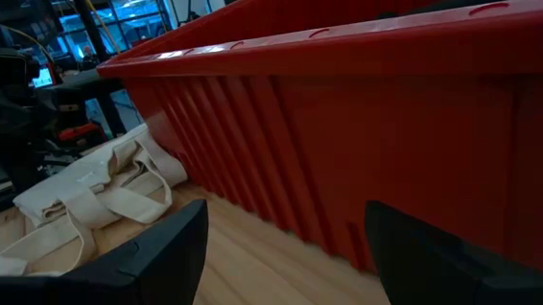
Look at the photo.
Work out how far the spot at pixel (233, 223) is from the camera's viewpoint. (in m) Approx. 0.377m
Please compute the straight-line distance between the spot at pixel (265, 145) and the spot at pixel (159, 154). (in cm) Approx. 28.1cm
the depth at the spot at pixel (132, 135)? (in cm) Approx. 49.9cm
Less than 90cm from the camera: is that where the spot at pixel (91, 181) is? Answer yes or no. Yes
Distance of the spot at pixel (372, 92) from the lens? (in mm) Approx. 144mm
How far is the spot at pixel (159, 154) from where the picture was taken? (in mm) Approx. 467mm
